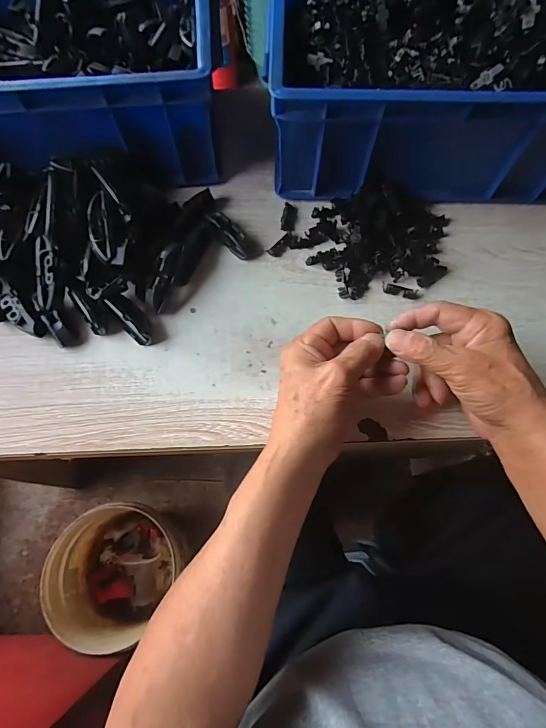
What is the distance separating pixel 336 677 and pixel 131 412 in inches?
11.15

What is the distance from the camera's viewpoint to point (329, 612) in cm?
41.9

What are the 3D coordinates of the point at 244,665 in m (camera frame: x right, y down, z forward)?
(-0.021, 0.223, 0.294)

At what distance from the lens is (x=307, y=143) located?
0.388 meters

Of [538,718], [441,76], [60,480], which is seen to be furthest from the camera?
[60,480]

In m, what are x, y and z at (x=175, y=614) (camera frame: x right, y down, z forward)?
(-0.071, 0.183, 0.290)

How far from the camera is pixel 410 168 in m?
0.409

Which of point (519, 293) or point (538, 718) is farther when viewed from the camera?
point (519, 293)

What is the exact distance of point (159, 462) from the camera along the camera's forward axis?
1079 mm

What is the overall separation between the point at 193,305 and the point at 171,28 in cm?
31.5

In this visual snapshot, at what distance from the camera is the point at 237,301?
41.1 centimetres

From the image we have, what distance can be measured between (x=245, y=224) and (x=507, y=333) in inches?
11.13

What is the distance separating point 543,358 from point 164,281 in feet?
1.251

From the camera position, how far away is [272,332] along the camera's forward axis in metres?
0.397

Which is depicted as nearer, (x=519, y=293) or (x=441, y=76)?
(x=441, y=76)

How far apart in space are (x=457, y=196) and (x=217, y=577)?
1.454ft

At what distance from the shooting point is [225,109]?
17.52 inches

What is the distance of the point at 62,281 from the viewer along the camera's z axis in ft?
1.260

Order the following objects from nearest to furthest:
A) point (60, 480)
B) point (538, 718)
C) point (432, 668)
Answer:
1. point (538, 718)
2. point (432, 668)
3. point (60, 480)

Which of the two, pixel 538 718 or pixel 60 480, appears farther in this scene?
pixel 60 480

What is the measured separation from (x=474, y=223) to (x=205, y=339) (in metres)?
0.321

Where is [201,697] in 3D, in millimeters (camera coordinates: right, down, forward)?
(-49, 228, 272)

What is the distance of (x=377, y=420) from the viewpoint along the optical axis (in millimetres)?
367
